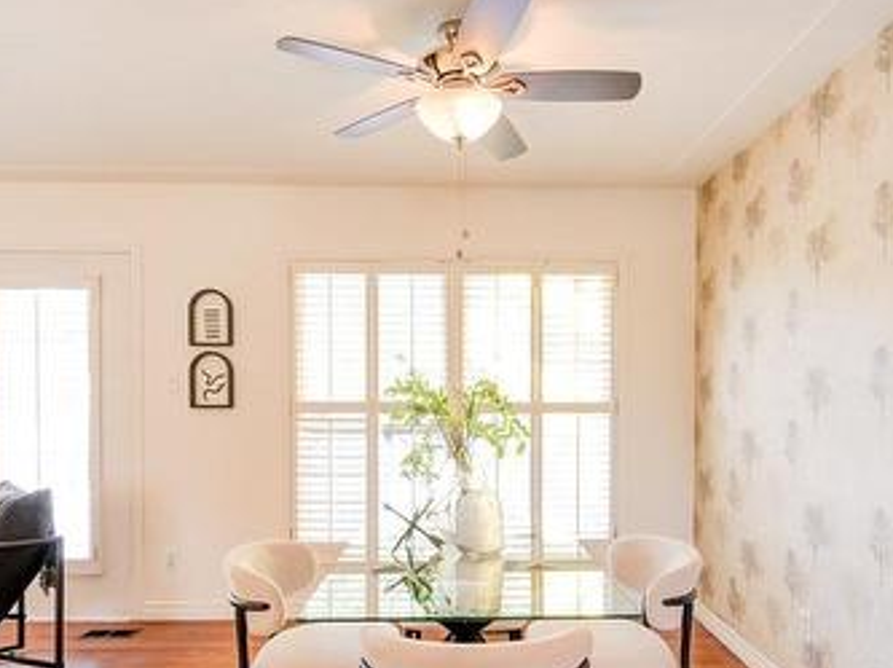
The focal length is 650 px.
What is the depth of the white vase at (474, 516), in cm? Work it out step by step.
Opposite edges: (477, 483), (477, 559)
True span ~ 27.3 cm
Span in pixels = 559 - 483 = 76 px
Depth = focal length * true span / span in pixels = 650 * 27.3 / 76 = 233.5 cm
